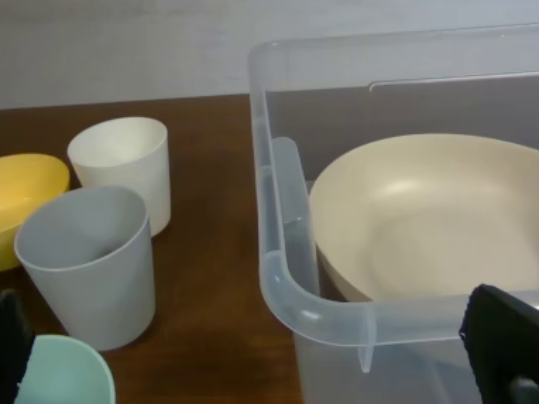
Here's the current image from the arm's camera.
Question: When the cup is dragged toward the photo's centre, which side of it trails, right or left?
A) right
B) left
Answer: B

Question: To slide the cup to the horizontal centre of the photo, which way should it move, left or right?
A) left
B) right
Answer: B

